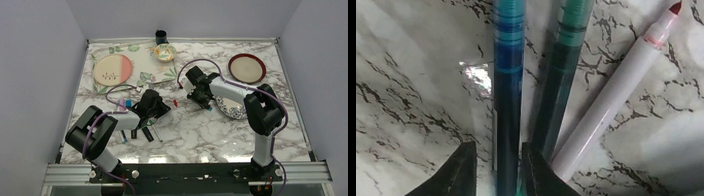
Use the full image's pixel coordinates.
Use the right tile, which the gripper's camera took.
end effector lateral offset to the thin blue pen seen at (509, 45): right 0.2 inches
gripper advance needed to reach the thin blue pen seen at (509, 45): 0.5 inches
